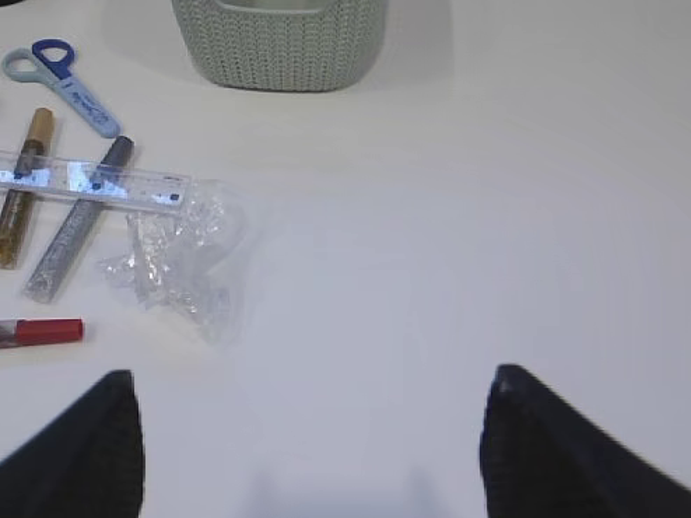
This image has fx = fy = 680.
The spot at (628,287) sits 42.7 cm from the camera.
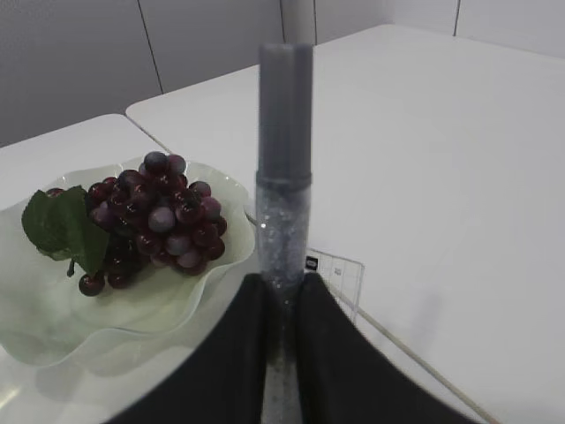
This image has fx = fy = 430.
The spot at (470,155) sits 47.3 cm from the camera.
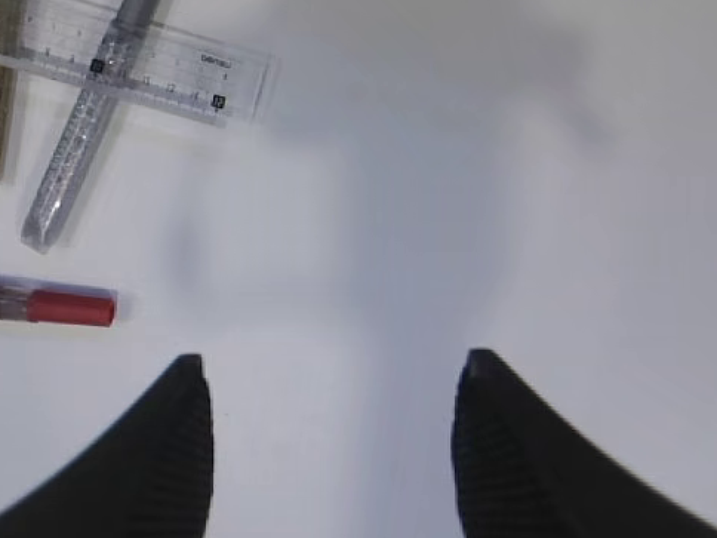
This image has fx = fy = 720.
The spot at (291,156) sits 31.5 cm from the camera.
